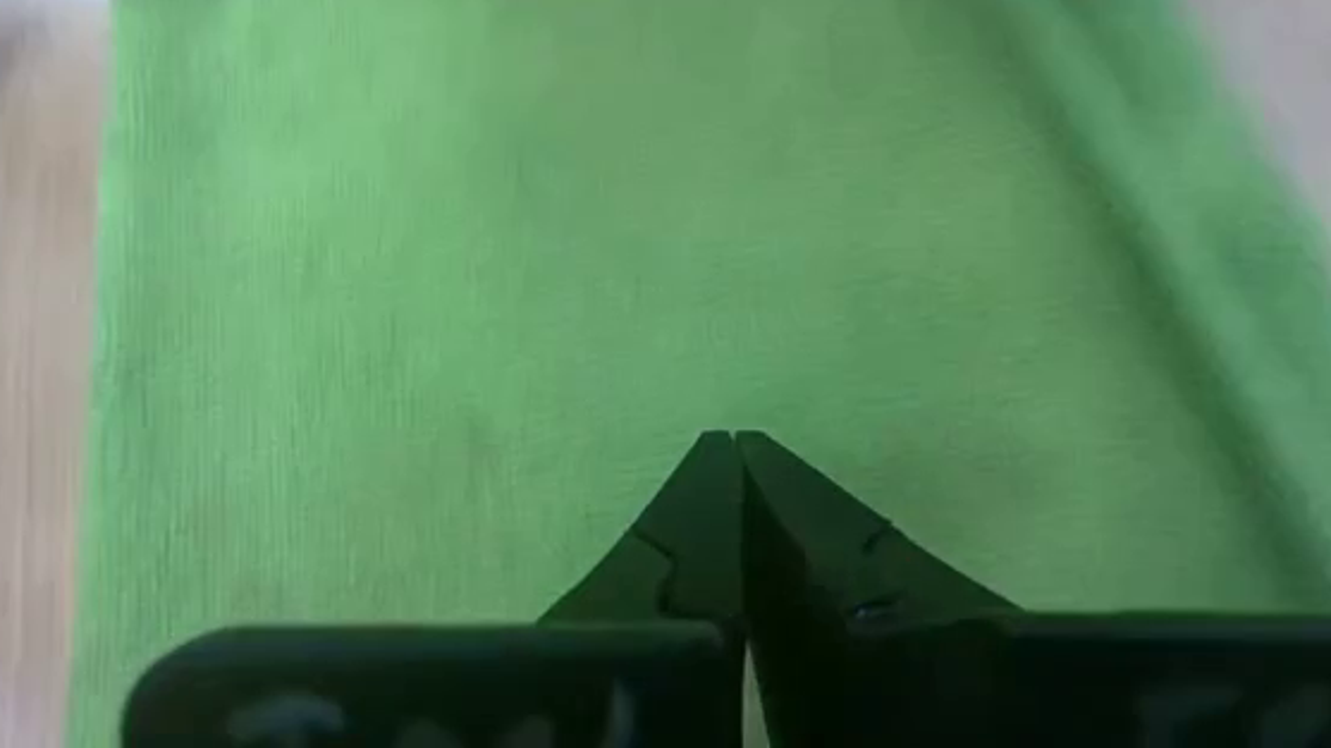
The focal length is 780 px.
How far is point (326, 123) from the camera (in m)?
0.165
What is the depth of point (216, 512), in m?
0.140
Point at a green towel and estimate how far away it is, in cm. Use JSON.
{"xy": [608, 170], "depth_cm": 14.4}
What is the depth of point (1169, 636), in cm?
3.5
